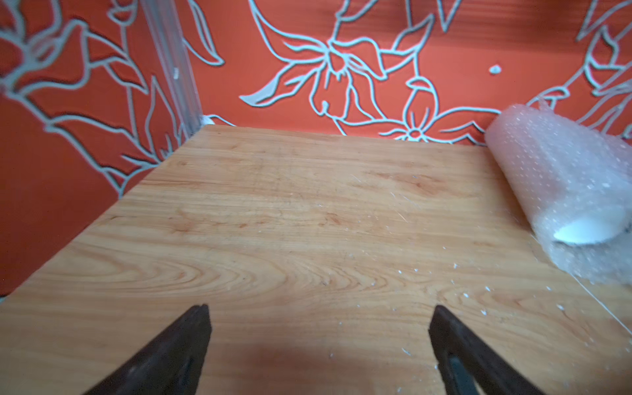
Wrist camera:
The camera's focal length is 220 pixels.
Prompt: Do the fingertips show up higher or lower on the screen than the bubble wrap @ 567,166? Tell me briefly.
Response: The fingertips are lower in the photo.

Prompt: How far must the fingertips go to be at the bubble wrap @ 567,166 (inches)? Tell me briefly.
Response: Around 13.8 inches to the bubble wrap @ 567,166.

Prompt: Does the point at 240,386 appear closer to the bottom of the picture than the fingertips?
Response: Yes.

